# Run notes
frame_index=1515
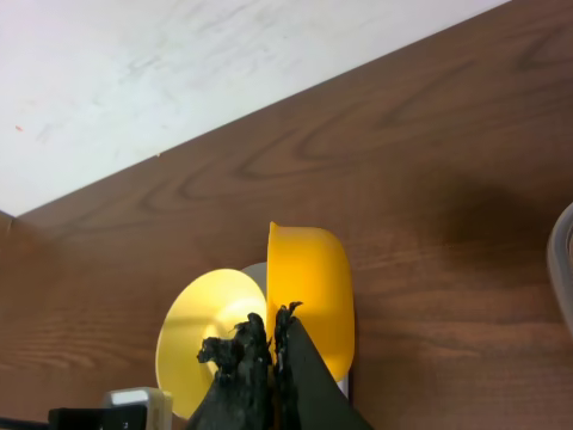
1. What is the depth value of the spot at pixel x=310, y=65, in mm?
493 millimetres
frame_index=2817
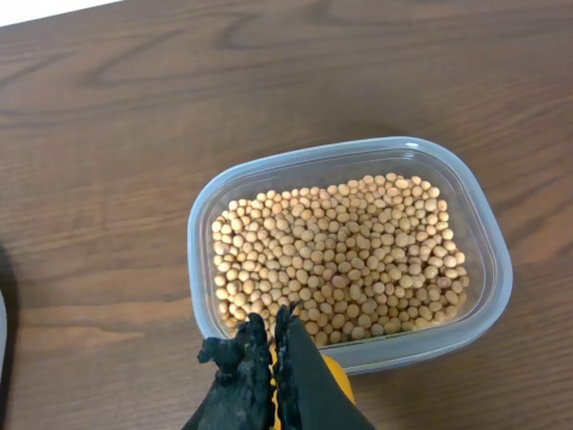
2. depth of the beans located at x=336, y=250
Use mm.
222 millimetres
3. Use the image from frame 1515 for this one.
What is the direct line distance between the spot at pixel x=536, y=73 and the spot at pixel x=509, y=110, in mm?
43 millimetres
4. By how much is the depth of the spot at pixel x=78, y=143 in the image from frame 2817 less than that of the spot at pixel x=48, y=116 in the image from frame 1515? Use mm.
269 millimetres
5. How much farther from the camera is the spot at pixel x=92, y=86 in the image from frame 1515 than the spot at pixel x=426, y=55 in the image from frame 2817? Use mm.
188 millimetres
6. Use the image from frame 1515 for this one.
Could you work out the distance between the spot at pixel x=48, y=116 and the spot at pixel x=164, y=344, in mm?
467 millimetres
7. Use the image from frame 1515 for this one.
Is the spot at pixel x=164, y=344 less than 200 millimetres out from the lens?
no
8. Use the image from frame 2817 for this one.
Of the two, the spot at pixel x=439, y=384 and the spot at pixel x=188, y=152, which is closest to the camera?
the spot at pixel x=439, y=384
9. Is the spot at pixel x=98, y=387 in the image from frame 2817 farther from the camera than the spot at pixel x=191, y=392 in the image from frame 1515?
no
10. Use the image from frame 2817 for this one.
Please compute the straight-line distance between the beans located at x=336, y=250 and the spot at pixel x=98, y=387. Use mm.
180 millimetres
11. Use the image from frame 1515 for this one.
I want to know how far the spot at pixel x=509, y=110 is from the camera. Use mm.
359 millimetres
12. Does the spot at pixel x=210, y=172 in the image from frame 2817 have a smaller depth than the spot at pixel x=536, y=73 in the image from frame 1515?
yes
